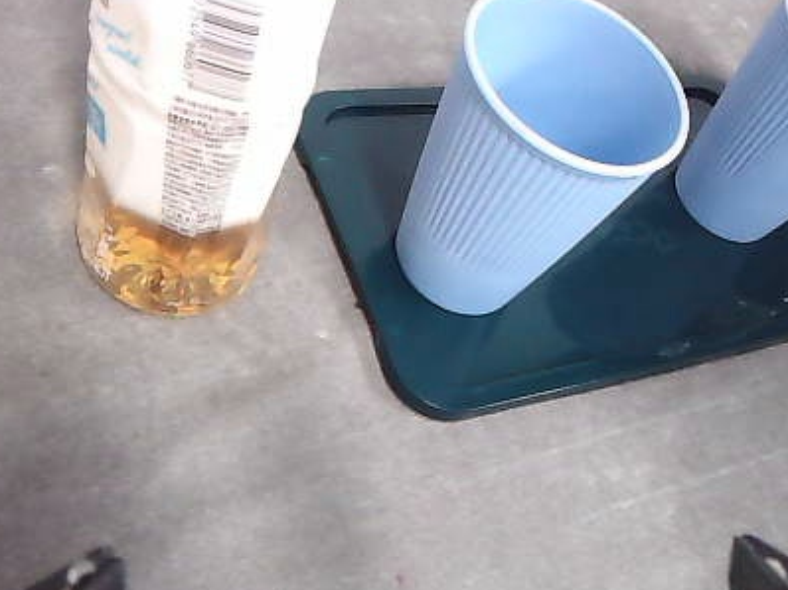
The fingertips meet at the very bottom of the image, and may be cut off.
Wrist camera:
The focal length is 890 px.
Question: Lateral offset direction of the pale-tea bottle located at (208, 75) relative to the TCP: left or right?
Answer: Left.

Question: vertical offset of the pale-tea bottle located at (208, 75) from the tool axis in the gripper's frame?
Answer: Shift 5.7 cm up.

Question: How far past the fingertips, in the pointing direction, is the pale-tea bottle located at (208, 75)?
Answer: Something like 13.5 cm.

